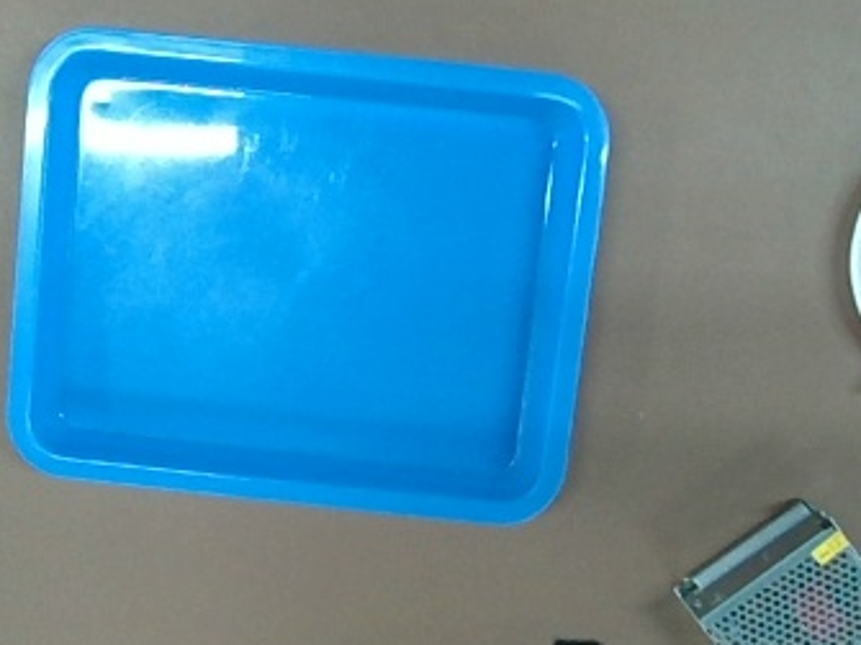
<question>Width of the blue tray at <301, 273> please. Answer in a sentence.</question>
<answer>From the image, the width of the blue tray at <301, 273> is estimated at 33cm.</answer>
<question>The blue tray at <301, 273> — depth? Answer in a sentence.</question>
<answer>The range from the camera to the blue tray at <301, 273> is 61cm.</answer>
